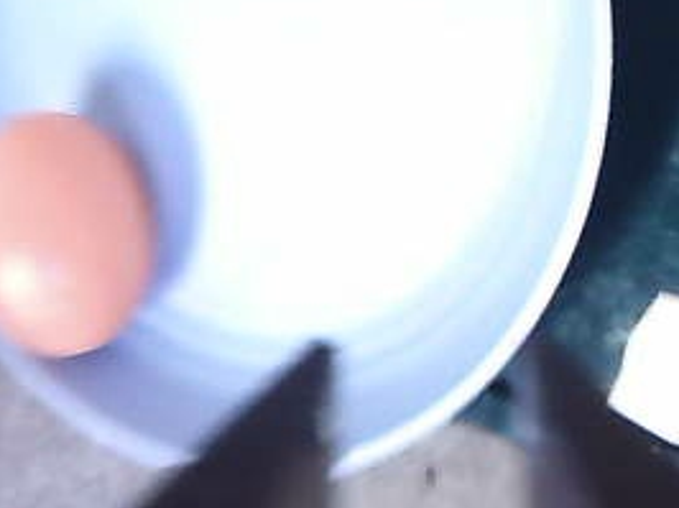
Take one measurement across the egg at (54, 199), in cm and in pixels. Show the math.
Real size ≈ 5.7 cm
Endpoints: (54, 113), (54, 356)
Apparent size = 356 - 113 = 243 px
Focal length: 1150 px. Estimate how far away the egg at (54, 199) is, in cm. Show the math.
Distance = focal length · real size / apparent size = 1150 · 5.7 / 243 = 27.0 cm
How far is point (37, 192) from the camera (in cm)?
25.9
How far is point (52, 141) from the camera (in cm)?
26.5
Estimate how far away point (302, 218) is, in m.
0.269
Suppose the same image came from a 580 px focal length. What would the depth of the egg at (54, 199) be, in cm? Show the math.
Distance = focal length · real size / apparent size = 580 · 5.7 / 243 = 13.6 cm
